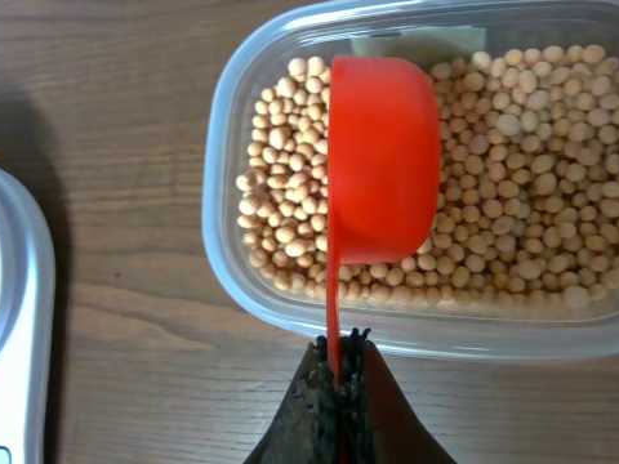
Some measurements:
Estimate how far from the lens the surface at [31, 383] is. Give it in cm. Reply in plain English.
Answer:
Relative to the camera, the surface at [31, 383] sits at a depth of 23.5 centimetres.
How far apart are the surface at [117, 308] and the surface at [31, 383] in real space, point to point in cm? Reply in plain English.
Answer:
The distance separating the surface at [117, 308] and the surface at [31, 383] is roughly 5.8 centimetres.
In this picture, how far from the camera is the surface at [520, 414] in cm? Reply in plain English.
Answer:
The surface at [520, 414] appears at a camera distance of 17.9 centimetres.
Which one is more distant from the lens: the surface at [498, 414] or the surface at [192, 105]? Reply in plain English.
Answer:
Out of the surface at [498, 414] and the surface at [192, 105], the one further from the camera is the surface at [192, 105].
Along the viewing direction, how far away is the surface at [194, 380] in cm? Reply in plain English.
Answer:
The picture puts the surface at [194, 380] at a depth of 22.8 centimetres.
Distance of the surface at [117, 308] from the lens in cm? Reply in plain English.
Answer:
The range from the camera to the surface at [117, 308] is 24.7 centimetres.
